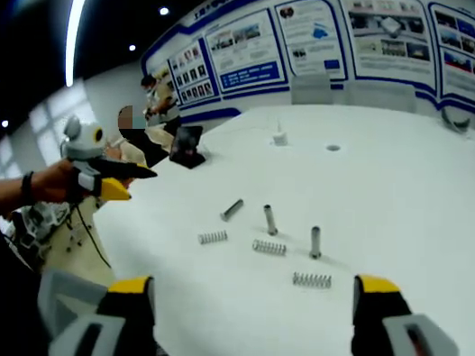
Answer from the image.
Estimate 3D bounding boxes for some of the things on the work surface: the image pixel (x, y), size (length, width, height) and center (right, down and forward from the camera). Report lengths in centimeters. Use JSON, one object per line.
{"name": "metal bolt", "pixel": [315, 232], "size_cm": [1.4, 0.8, 5.6], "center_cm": [10.3, 8.9, 22.4]}

